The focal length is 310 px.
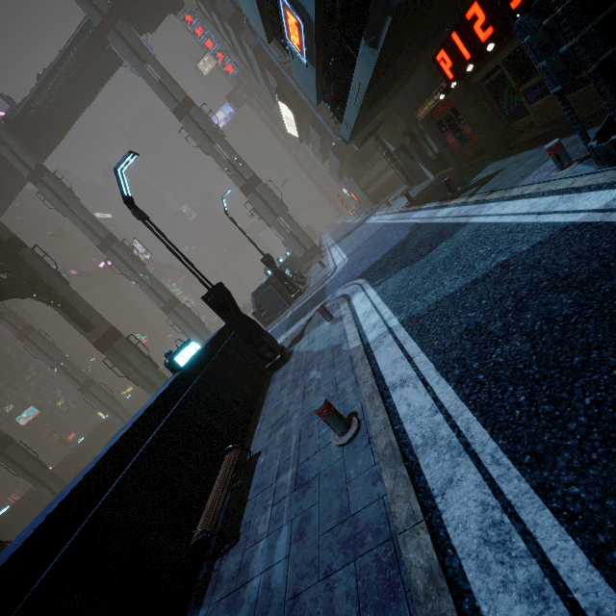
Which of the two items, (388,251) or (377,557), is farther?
(388,251)

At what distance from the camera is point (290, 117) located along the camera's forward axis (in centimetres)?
3178

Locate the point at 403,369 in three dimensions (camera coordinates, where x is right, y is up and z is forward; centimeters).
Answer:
(140, -90, 451)

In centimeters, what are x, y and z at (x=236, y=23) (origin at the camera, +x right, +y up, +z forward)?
(-635, 2519, 2728)

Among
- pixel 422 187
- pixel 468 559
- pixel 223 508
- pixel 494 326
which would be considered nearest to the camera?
pixel 468 559

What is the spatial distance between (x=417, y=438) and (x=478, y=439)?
2.29ft

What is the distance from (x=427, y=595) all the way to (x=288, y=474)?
2654 millimetres

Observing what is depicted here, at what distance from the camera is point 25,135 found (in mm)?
31938

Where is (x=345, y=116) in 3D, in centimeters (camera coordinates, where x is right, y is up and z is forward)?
(131, 674, 1087)

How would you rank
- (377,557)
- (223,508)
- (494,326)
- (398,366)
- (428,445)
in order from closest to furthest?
1. (377,557)
2. (428,445)
3. (494,326)
4. (398,366)
5. (223,508)

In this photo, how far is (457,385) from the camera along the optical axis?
3490 mm

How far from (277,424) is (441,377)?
3.54m

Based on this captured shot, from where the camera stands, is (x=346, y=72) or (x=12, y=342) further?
(x=12, y=342)

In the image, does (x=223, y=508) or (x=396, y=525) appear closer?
(x=396, y=525)

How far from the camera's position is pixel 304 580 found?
292 centimetres

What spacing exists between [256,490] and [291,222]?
28.9 meters

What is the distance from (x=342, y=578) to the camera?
267cm

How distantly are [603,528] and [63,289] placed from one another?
1141 inches

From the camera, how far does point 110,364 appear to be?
71500 millimetres

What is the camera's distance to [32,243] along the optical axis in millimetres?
77375

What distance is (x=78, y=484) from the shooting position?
3.86 m

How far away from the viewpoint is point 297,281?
19891 millimetres

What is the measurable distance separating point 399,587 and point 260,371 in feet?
24.2
